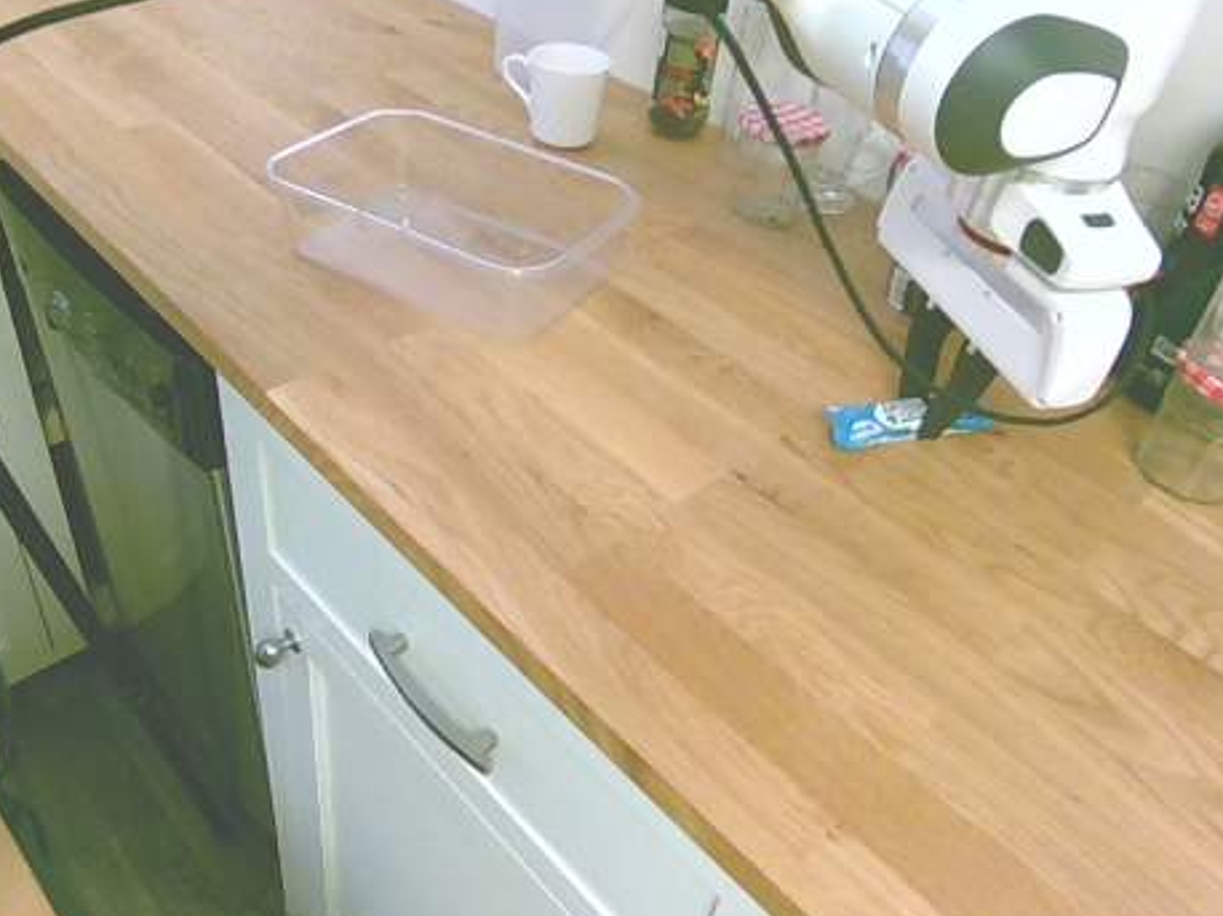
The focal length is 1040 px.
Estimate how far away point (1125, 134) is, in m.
0.561
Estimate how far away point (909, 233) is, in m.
0.706
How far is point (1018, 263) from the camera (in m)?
0.597
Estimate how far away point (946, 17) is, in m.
0.497
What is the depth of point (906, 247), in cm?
71.0
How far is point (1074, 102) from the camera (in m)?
0.498
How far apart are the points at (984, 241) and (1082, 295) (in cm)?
7.1
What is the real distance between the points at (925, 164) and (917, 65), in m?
0.190
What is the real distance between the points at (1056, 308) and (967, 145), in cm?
12.9
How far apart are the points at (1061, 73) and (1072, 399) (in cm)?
20.3
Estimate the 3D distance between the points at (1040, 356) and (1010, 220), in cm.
8.1
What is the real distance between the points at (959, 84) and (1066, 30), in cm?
5.2
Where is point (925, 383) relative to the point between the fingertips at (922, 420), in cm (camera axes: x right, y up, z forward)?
0.2, 2.7, 0.0
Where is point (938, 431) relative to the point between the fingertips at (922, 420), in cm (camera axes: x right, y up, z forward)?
0.0, -0.7, -3.3
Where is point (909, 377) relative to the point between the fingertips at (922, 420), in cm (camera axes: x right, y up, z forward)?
-1.2, 3.0, -0.8
